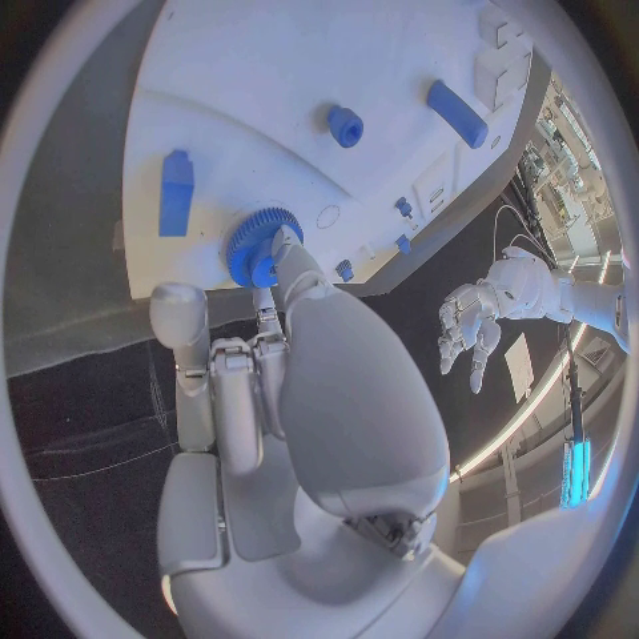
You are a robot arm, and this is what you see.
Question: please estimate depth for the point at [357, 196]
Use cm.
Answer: Approx. 12.6 cm

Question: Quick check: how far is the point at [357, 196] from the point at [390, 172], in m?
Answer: Approx. 0.032 m

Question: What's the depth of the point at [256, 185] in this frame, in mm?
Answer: Approx. 92 mm

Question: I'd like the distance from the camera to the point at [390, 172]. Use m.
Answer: Approx. 0.116 m

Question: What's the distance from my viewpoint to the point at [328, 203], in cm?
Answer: Approx. 13.5 cm

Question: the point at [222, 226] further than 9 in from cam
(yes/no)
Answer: No

